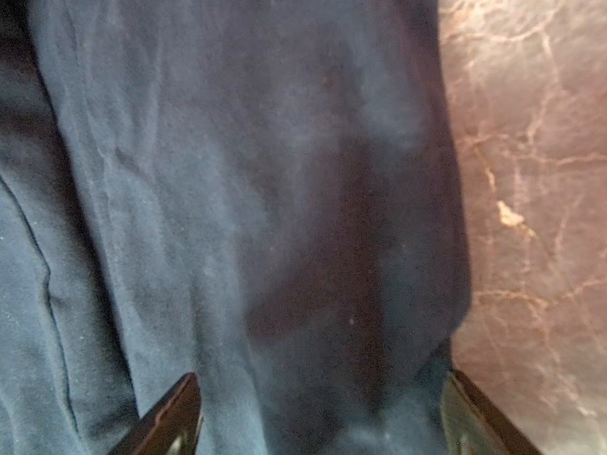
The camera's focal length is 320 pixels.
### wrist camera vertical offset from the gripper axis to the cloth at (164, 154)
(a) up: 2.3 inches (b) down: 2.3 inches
(a) up: 2.3 inches

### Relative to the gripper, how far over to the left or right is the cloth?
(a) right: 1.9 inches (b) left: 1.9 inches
(b) left: 1.9 inches

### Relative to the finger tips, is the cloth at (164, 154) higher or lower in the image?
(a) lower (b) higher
(b) higher

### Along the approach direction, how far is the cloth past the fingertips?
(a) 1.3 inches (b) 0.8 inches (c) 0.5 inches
(a) 1.3 inches

